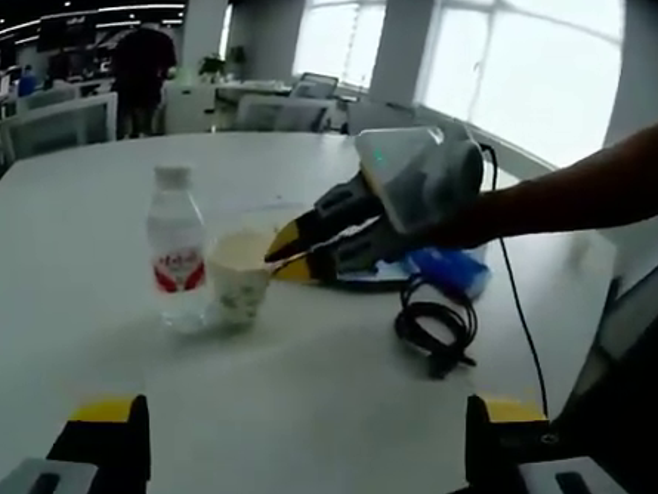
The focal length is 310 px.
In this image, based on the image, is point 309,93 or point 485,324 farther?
point 309,93

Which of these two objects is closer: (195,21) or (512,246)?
(512,246)

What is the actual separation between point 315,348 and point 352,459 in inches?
5.15

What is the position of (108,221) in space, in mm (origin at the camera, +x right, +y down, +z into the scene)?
(-392, -48, 460)

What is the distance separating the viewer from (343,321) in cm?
37.0

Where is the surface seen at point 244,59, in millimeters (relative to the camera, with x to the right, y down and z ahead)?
(-1656, -3739, 5317)

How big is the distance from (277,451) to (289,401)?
54 millimetres

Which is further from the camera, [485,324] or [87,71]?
[87,71]

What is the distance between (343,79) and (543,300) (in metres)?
3.97

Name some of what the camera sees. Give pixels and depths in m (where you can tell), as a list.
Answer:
- clear water bottle (173, 266)
- coiled black cable (435, 320)
- white table (308, 394): 0.281 m
- paper cup (237, 286): 0.310 m

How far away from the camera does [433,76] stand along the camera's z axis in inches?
105.70

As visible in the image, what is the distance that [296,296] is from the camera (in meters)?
0.39

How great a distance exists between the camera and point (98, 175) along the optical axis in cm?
60.8

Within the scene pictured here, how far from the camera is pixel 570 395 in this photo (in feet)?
0.97

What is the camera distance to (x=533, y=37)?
1686 mm

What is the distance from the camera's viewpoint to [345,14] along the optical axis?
335.8 centimetres

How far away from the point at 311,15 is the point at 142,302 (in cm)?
505.2

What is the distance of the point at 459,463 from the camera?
0.751 ft
